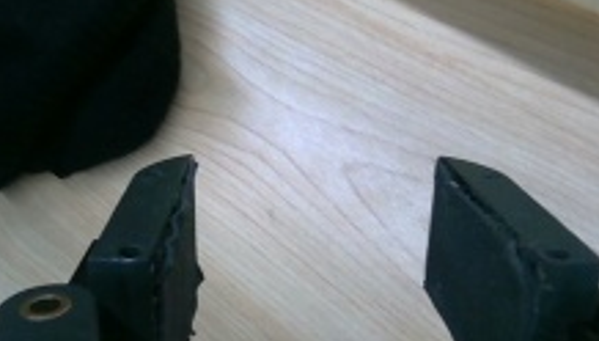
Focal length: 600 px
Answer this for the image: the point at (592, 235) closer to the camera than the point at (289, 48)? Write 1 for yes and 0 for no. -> 1
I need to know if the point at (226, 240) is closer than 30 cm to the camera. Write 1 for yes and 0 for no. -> 1
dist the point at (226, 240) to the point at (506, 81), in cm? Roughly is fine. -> That's roughly 9 cm.
